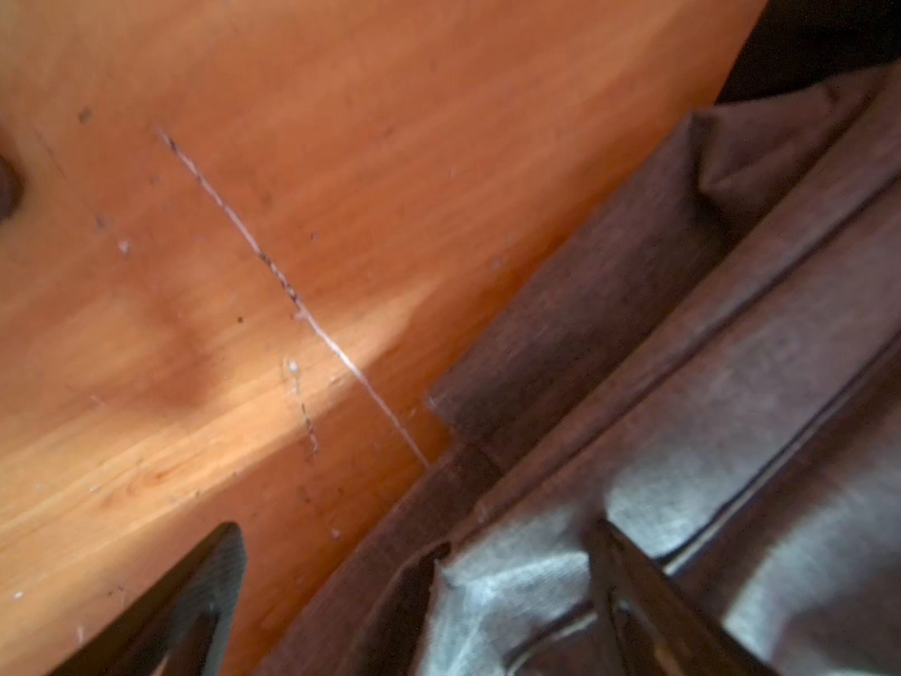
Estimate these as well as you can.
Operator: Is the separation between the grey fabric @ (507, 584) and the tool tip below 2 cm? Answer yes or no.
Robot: No
